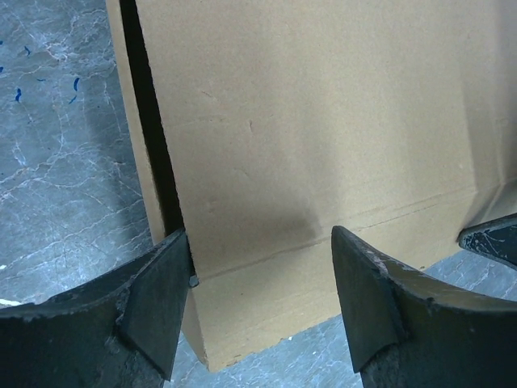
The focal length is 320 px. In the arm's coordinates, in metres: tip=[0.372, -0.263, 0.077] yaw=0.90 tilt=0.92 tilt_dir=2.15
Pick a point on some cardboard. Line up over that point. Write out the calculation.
Cardboard: at (313, 116)
Where the gripper would land: (258, 234)
Offset right in the picture ~ 0.025 m
Offset up in the picture ~ 0.056 m
Picture right, in the arm's axes = (cos(yaw), sin(yaw)) = (cos(0.90), sin(0.90)) = (0.622, 0.783)
Picture up, in the arm's axes = (-sin(yaw), cos(yaw)) = (-0.783, 0.622)
Move = offset right * picture right + offset up * picture up = 0.025 * (0.622, 0.783) + 0.056 * (-0.783, 0.622) = (-0.028, 0.054) m
Goal = tip + move = (0.372, -0.263) + (-0.028, 0.054) = (0.344, -0.209) m
Length of the move = sqrt((-0.028)**2 + 0.054**2) = 0.061 m
Lined up to begin with (within 0.02 m)? 0.061 >= 0.02, so no
